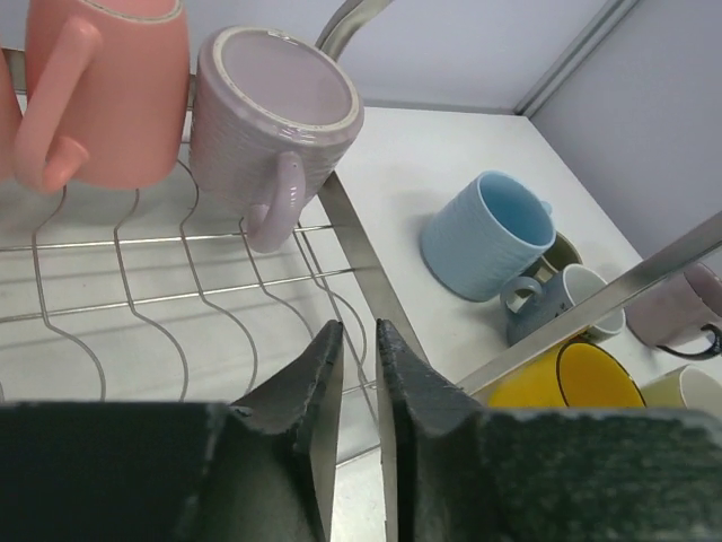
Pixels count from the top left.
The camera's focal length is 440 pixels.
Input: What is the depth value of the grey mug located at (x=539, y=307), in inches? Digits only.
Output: 15.0
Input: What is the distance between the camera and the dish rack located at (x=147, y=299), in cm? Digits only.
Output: 27.7
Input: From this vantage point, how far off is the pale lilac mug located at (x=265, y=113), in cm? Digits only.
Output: 24.0
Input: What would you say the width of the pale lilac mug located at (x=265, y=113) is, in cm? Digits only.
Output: 9.1
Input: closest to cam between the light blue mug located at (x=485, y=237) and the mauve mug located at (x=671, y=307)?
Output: light blue mug
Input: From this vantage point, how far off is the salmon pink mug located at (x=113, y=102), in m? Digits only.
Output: 0.222
